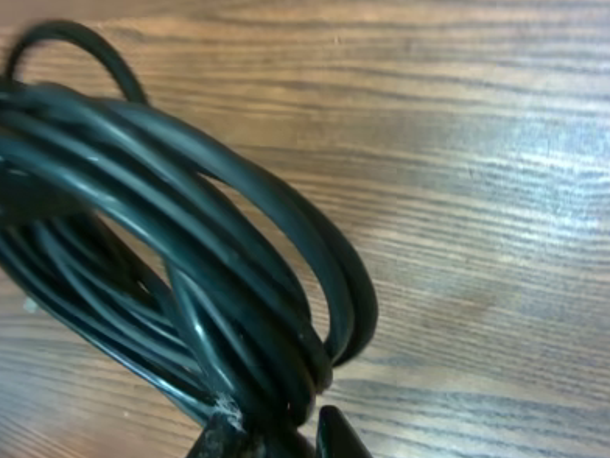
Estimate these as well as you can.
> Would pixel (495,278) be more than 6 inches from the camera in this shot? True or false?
True
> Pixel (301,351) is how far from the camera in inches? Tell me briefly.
Depth: 3.8 inches.
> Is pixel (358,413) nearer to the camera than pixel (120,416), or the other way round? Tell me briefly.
Pixel (358,413) is nearer.
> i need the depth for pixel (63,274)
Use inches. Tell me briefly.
4.6 inches.
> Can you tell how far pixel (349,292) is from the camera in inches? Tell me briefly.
Around 4.1 inches.
